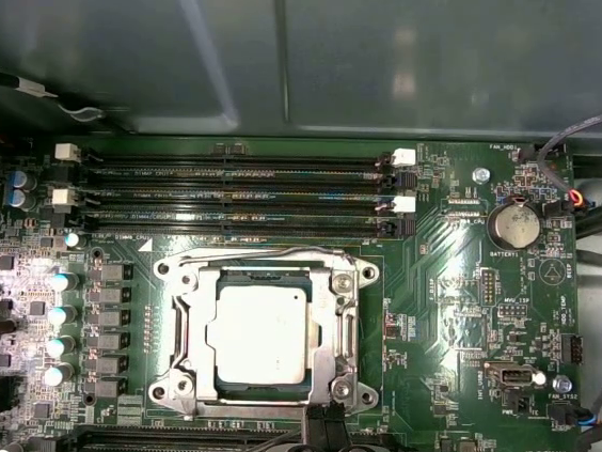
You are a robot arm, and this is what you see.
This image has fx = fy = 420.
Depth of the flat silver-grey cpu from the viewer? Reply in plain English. The camera is 18.2 cm from the flat silver-grey cpu.
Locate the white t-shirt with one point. No white t-shirt in view, so I can't say.
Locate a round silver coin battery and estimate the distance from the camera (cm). x=512, y=224, 19.1 cm
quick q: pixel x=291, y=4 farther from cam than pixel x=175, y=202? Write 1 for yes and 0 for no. 0
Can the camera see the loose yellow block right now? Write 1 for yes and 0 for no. 0
